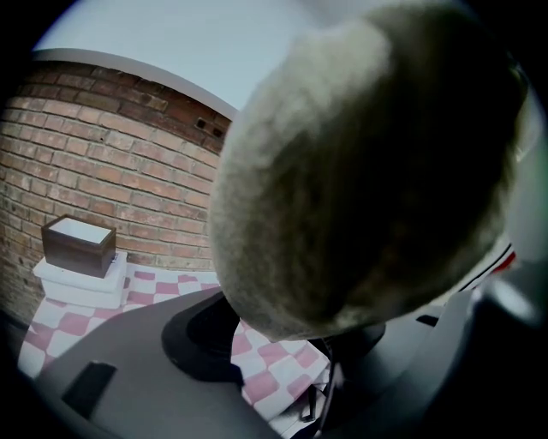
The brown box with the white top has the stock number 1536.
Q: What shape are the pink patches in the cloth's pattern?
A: Square
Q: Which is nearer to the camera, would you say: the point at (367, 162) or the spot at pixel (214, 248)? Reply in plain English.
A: The point at (367, 162), I think.
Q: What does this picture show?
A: A fisheye view from a gripper with a large, fuzzy, pale object close to the camera, above a pink and white checked cloth, with a brown and white box on a white container by a brick wall.
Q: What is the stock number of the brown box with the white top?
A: 1536
